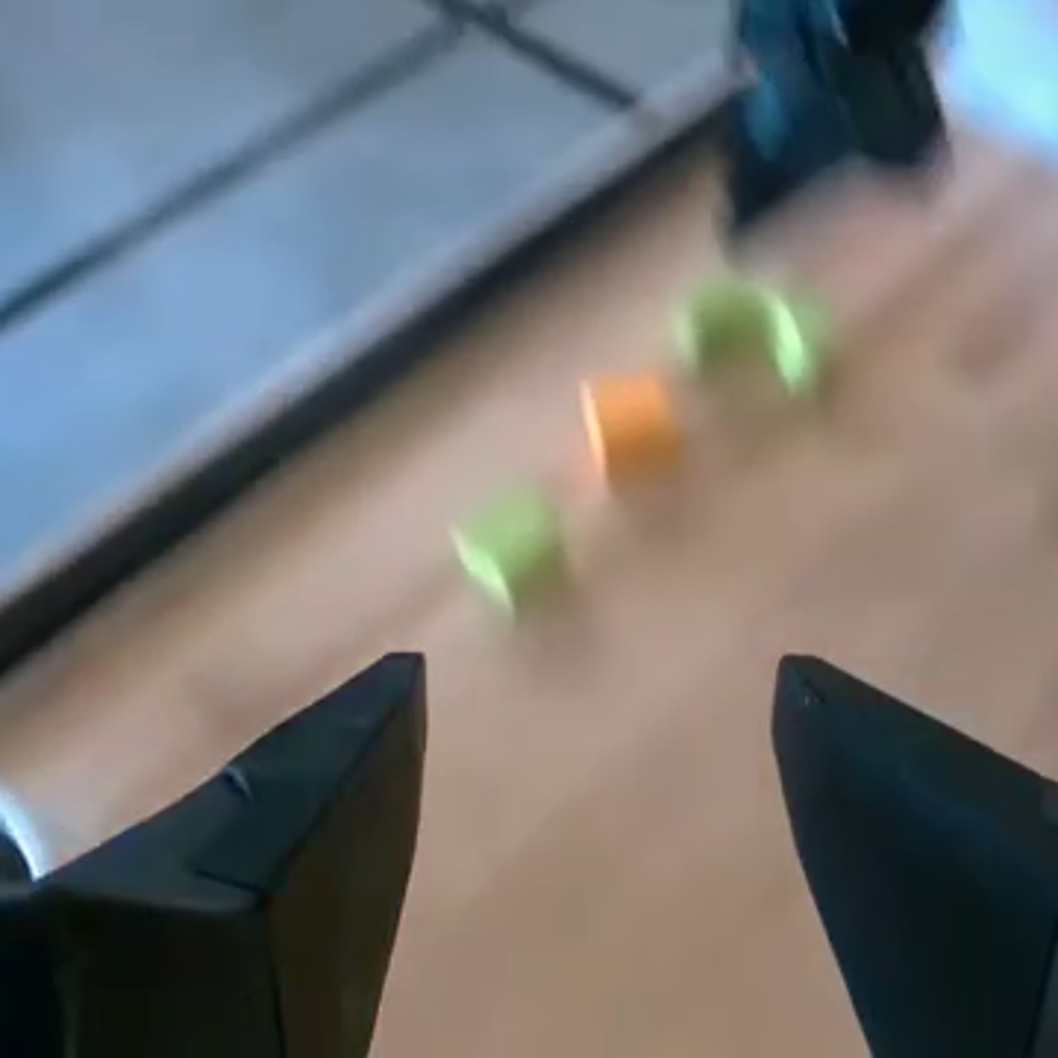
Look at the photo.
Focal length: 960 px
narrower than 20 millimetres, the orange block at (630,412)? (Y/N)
N.
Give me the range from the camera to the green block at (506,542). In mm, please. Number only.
350
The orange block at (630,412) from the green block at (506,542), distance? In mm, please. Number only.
74
